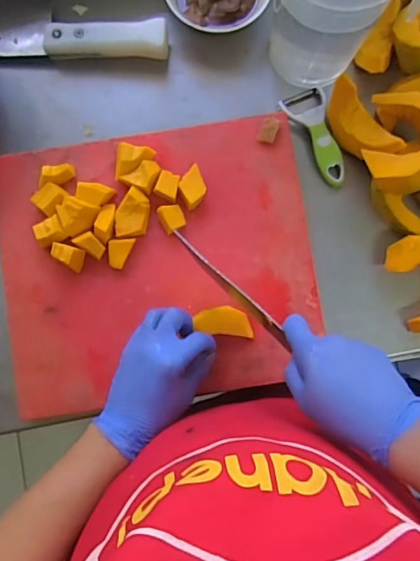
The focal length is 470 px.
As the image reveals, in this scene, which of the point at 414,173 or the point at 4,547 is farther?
the point at 414,173

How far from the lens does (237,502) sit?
0.288 metres

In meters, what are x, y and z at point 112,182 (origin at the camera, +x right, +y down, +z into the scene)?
(-0.126, -0.126, 0.592)

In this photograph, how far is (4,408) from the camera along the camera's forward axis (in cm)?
59.8

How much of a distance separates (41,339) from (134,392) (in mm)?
167

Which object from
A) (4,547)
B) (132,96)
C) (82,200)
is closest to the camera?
(4,547)

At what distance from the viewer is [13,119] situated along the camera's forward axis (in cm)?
62.7

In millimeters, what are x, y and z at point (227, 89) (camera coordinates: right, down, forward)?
(25, -265, 643)

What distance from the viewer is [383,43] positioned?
614 mm

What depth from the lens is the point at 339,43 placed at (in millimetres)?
544

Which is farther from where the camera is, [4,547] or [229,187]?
[229,187]

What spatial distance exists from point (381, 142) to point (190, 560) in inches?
19.77

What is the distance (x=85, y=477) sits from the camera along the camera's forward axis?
17.43 inches

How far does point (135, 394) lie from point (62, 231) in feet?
0.732

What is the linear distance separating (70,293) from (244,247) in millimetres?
231

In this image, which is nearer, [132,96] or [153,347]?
[153,347]

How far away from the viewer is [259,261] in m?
0.591

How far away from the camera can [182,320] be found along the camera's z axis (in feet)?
1.676

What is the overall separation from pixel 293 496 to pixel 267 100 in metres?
0.514

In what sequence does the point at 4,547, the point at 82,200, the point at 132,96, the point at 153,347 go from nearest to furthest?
the point at 4,547, the point at 153,347, the point at 82,200, the point at 132,96

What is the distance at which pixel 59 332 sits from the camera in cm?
58.6

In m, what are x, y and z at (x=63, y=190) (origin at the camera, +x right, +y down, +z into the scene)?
(-0.184, -0.112, 0.576)

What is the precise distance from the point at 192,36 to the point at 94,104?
0.160 m
